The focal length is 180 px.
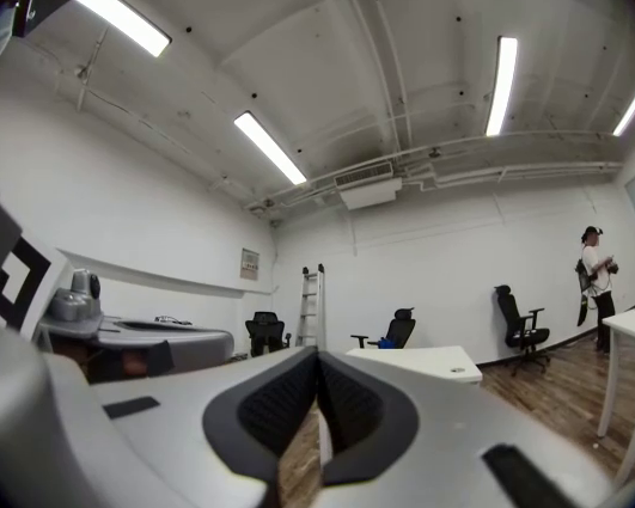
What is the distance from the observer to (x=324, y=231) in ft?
11.81

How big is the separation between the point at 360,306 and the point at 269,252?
2.19 meters

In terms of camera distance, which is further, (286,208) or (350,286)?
(286,208)

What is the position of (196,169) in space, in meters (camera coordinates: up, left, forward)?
(1.338, 1.888, 2.368)

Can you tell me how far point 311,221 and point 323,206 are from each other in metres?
0.42

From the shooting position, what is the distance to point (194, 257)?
2315mm

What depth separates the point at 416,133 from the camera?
240.0 centimetres

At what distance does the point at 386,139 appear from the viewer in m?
2.41

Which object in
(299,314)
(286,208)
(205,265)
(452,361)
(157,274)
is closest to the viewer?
(452,361)

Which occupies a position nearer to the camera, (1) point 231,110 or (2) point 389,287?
(1) point 231,110

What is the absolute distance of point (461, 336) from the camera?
2099 millimetres

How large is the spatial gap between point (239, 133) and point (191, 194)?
1171mm

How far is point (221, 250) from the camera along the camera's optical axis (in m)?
2.77

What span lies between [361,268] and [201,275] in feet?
8.46

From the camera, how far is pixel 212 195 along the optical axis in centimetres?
272.7

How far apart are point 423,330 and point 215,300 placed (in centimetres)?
327.5

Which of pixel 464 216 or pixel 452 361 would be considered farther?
pixel 464 216

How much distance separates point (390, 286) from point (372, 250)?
697 mm

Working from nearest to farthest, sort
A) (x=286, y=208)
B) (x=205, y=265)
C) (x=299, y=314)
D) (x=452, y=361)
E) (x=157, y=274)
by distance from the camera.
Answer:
(x=452, y=361)
(x=157, y=274)
(x=205, y=265)
(x=299, y=314)
(x=286, y=208)

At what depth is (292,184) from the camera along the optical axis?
3189 millimetres

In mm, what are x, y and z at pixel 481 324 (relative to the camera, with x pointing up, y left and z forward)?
(-1034, -2426, 2000)

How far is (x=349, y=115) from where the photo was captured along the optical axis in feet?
6.86

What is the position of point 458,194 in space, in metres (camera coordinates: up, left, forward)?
(1.072, -2.493, 2.623)
